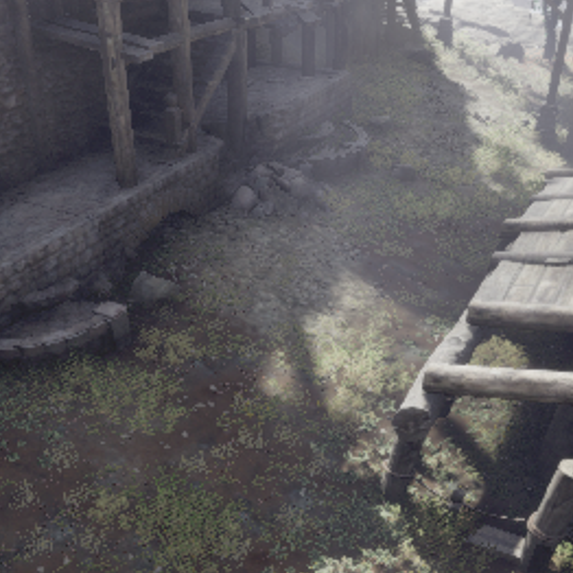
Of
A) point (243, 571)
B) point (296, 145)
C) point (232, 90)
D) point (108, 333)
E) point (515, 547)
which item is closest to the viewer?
point (243, 571)

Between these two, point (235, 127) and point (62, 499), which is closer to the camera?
point (62, 499)

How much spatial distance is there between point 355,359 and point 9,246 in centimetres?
668

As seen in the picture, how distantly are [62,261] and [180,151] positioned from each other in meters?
4.72

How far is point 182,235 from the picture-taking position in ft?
53.2

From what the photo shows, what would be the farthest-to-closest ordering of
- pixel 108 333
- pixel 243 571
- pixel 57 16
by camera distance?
pixel 57 16, pixel 108 333, pixel 243 571

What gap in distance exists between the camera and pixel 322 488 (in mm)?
10809

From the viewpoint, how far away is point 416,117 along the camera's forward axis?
83.5ft

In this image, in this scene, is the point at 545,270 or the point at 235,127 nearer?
the point at 545,270

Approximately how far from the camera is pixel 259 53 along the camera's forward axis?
2586cm

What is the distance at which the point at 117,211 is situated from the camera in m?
14.3

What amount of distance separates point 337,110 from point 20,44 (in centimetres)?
1044

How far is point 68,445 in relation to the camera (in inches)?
422

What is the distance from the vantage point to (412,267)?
56.3 feet

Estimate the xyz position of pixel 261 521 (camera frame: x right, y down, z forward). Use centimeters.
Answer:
(-37, 351, 1003)

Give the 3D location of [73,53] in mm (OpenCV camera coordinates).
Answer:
(-4677, -5002, 16203)

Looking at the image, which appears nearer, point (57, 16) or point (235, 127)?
point (57, 16)

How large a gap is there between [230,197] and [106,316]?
21.6 feet

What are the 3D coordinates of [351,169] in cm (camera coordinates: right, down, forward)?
(188, -326, 2074)

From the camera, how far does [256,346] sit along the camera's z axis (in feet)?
44.5

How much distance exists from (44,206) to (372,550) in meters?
9.41

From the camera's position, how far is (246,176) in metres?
18.6

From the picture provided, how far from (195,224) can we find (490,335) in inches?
286
